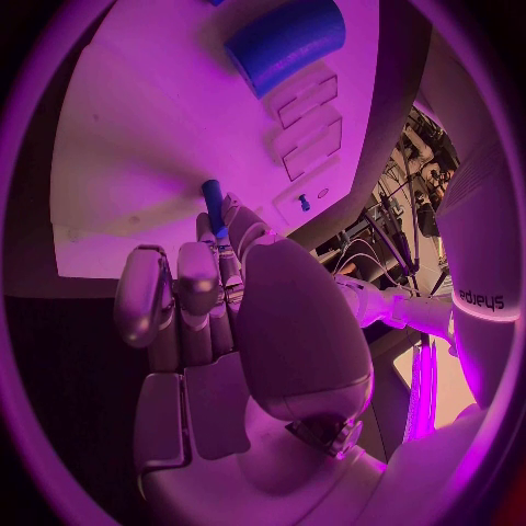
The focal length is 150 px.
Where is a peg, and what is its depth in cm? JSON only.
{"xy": [214, 206], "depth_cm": 11.8}
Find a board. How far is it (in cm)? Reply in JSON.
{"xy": [143, 143], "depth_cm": 6.9}
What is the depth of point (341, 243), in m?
1.425
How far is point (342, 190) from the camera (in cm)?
27.1
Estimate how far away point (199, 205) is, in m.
0.148
